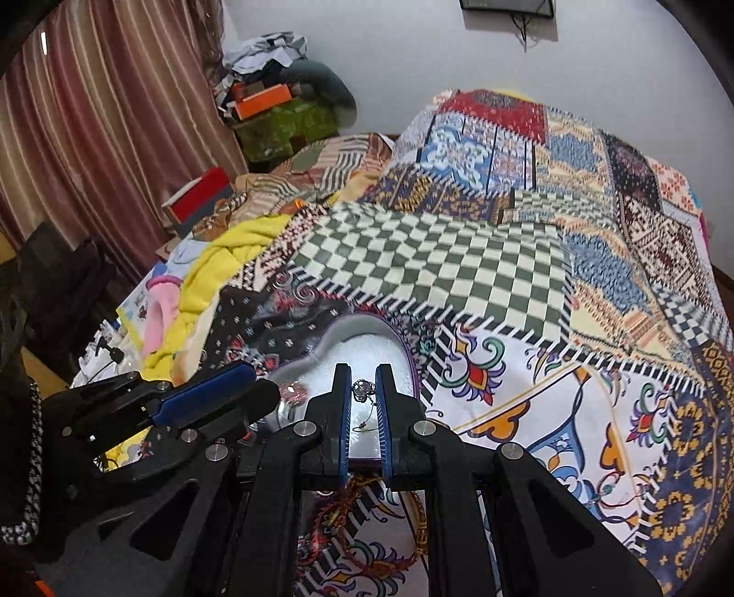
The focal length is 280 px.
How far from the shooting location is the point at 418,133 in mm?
486

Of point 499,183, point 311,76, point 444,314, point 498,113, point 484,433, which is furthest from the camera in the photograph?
point 311,76

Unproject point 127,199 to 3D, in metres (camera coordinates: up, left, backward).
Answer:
(0.558, 1.237, -1.074)

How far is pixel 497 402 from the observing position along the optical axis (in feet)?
0.508

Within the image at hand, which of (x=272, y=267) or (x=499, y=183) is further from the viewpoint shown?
(x=499, y=183)

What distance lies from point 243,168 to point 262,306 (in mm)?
1637

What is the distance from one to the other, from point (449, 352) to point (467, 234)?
0.118 metres

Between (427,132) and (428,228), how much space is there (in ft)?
1.090

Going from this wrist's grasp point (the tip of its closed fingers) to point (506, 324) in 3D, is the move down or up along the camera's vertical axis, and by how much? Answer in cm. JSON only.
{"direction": "up", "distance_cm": 2.3}

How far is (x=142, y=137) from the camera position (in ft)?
3.372

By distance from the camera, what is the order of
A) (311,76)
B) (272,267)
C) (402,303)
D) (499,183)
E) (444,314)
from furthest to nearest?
(311,76) → (499,183) → (272,267) → (402,303) → (444,314)

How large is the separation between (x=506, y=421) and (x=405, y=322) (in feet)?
0.331

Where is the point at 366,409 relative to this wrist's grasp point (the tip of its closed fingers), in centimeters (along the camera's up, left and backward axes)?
(-2.5, -0.4, -2.8)

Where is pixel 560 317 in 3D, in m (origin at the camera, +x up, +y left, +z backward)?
(-0.010, -0.145, -0.164)

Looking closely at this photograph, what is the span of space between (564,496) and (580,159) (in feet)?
1.992

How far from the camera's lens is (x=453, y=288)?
0.659 feet

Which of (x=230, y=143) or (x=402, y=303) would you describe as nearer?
(x=402, y=303)

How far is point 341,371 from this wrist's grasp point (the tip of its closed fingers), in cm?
2.3

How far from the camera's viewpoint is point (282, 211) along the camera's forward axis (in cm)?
69.0

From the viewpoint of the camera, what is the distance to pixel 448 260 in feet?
0.724

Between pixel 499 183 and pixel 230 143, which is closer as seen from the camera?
pixel 499 183

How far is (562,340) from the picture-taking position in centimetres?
15.4

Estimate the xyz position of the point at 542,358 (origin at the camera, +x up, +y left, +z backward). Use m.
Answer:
(-0.035, -0.116, -0.150)

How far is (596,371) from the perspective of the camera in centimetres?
13.1

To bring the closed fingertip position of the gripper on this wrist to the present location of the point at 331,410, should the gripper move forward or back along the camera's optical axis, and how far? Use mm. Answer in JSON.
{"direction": "back", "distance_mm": 42}

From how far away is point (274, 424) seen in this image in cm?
15.9

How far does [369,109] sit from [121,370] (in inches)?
64.13
